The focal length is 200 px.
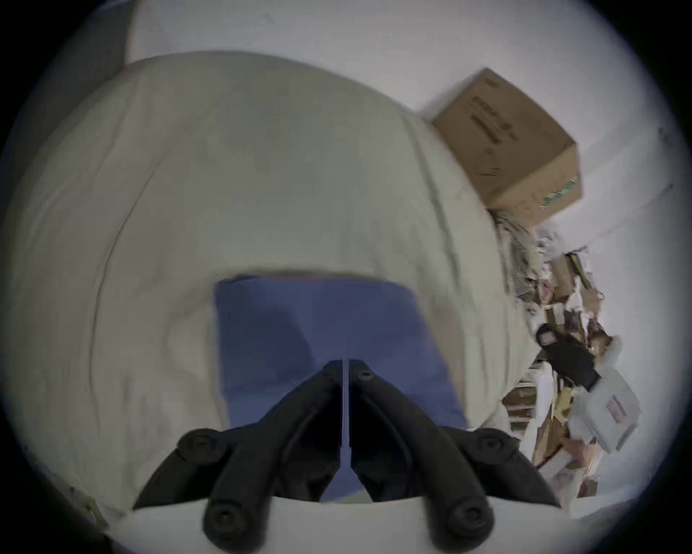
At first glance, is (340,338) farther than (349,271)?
No

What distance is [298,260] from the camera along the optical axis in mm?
209

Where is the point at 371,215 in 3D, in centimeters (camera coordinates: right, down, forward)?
(3.7, -9.0, 28.7)

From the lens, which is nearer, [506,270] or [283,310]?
[283,310]

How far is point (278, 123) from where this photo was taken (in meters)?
0.277

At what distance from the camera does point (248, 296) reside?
16.7 cm

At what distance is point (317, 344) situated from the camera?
0.179 m

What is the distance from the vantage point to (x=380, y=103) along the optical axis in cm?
57.9

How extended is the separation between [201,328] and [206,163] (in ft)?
0.661

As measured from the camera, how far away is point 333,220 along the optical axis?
25.0cm

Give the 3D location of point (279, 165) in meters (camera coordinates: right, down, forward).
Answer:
(-0.091, -0.154, 0.245)

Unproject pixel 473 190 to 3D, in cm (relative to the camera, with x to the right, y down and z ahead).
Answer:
(49.0, -33.8, 65.0)

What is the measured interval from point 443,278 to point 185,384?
0.362 metres

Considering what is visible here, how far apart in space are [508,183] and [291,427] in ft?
2.936

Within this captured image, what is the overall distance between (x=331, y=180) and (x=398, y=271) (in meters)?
0.162

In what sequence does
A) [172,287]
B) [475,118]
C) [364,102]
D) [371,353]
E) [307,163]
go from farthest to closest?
[475,118] > [364,102] > [307,163] > [371,353] > [172,287]

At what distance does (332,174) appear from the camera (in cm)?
28.4

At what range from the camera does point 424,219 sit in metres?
0.354

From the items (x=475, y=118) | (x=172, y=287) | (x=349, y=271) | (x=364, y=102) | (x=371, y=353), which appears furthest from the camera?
(x=475, y=118)

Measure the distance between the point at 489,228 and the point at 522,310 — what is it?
299 mm

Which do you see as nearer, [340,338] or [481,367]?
[340,338]

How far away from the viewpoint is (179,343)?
0.420 ft

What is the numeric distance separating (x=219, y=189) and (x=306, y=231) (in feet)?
0.385
